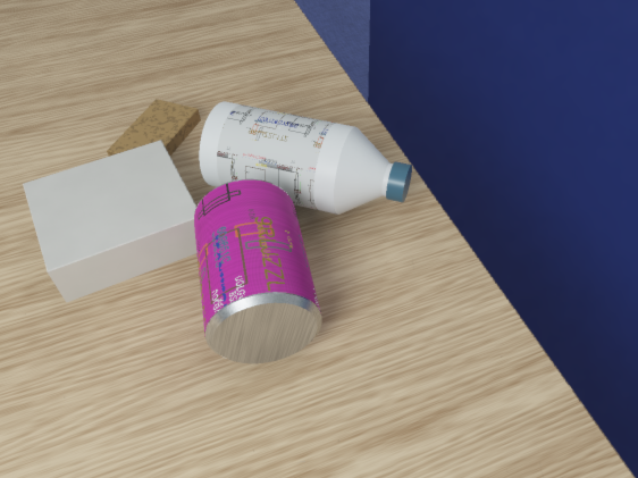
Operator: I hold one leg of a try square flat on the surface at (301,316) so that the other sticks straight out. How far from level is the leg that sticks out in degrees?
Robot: about 0°
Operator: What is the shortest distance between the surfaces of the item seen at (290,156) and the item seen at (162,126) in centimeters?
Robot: about 5.9 cm
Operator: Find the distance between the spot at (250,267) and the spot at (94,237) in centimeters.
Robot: about 14.1 cm
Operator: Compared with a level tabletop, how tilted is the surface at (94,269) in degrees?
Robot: about 90°
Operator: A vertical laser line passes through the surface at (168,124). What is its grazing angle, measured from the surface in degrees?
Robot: about 90°
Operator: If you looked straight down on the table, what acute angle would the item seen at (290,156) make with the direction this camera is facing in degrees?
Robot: about 68°
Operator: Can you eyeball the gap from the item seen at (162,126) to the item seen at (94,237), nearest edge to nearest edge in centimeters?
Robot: about 0.5 cm
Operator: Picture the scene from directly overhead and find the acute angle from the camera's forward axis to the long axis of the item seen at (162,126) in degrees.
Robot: about 25°
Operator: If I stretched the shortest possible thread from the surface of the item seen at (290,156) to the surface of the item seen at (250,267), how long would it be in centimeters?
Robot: about 1.7 cm
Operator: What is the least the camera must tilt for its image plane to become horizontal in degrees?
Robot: about 42°
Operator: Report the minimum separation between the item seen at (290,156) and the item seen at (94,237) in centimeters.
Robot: about 1.6 cm
